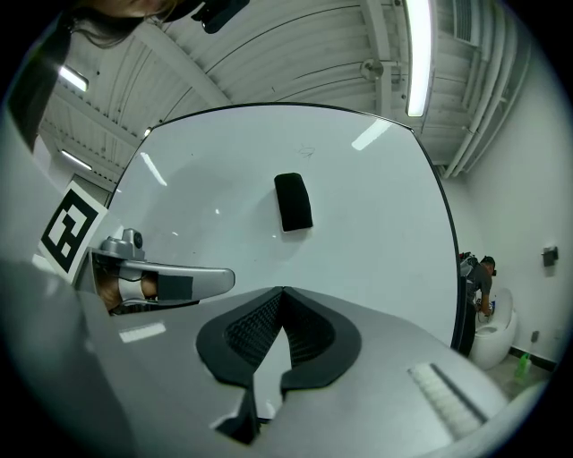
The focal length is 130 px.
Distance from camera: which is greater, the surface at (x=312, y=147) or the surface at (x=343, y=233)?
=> surface at (x=312, y=147)
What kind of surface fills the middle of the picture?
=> A glossy white board-like surface
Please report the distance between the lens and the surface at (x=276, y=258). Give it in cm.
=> 22.8
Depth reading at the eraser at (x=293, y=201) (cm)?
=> 23.7
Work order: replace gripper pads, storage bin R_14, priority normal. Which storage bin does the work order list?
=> R_14
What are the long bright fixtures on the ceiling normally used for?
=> Lighting the room
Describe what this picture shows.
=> A fisheye view shows dark gripper jaws in front of a glossy white panel with a small black object on it, in a room with a white ceiling and a person off to the right.
